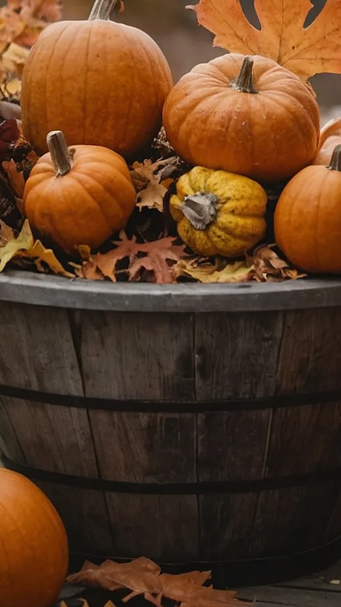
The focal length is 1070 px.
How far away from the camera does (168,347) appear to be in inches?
83.5

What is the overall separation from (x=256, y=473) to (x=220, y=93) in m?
0.81

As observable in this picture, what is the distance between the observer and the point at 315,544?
2.51 m

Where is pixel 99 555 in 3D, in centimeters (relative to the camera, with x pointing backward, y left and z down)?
(-247, 16, 56)

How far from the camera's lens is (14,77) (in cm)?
296

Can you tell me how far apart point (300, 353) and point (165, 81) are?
2.58ft

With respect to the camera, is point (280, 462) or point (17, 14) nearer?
point (280, 462)

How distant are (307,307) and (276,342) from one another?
94 millimetres

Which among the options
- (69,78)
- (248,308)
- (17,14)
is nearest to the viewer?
(248,308)

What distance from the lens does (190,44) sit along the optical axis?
1204cm

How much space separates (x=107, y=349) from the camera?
2.15 meters

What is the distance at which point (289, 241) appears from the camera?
7.16 feet

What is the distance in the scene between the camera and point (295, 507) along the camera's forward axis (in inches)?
94.6

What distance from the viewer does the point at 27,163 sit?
2561 mm

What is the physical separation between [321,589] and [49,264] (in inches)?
36.9

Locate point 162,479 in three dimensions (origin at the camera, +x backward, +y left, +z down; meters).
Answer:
(-2.30, 0.02, 0.37)

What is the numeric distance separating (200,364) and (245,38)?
886 millimetres

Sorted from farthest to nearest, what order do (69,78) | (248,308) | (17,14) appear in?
(17,14)
(69,78)
(248,308)

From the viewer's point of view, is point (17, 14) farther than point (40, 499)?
Yes

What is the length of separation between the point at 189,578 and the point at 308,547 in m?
0.31

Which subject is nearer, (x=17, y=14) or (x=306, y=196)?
(x=306, y=196)

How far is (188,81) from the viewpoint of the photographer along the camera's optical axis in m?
2.36

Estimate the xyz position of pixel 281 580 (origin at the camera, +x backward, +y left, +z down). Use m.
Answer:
(-2.47, -0.25, 0.61)
